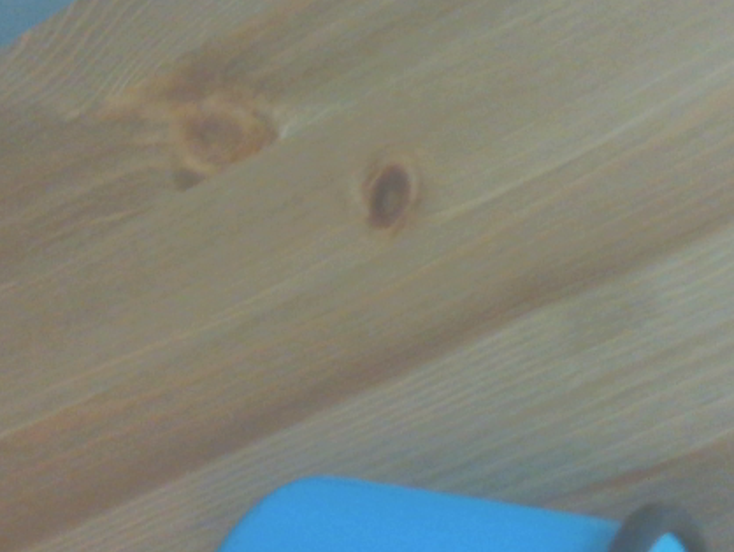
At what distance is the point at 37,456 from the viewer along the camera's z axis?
0.998ft

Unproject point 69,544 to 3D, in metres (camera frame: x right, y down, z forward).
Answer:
(-0.081, 0.073, 0.291)

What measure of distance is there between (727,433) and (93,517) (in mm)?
167

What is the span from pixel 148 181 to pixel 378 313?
3.51 inches

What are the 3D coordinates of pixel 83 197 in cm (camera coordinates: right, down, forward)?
(-8.6, -2.4, 32.5)

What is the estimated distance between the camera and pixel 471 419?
254 millimetres

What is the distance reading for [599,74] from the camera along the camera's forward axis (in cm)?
26.5

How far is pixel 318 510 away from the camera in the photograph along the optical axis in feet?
0.646

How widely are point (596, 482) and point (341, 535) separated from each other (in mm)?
74

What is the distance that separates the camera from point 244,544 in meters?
0.195

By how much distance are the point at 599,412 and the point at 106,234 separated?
0.514 feet

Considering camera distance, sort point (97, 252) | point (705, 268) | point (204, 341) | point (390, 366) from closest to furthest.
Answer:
point (705, 268), point (390, 366), point (204, 341), point (97, 252)

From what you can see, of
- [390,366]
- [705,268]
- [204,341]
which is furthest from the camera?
[204,341]

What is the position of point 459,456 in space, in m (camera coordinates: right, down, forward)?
(0.022, 0.043, 0.252)

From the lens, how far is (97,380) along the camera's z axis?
0.994 feet

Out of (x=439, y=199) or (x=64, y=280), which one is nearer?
(x=439, y=199)

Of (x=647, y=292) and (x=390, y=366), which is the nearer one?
(x=647, y=292)

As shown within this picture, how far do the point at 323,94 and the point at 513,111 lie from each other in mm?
57

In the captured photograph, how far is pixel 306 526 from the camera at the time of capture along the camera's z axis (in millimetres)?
194

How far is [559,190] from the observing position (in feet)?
0.854

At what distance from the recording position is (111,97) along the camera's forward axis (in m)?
0.331

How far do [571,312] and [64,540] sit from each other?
0.152 metres
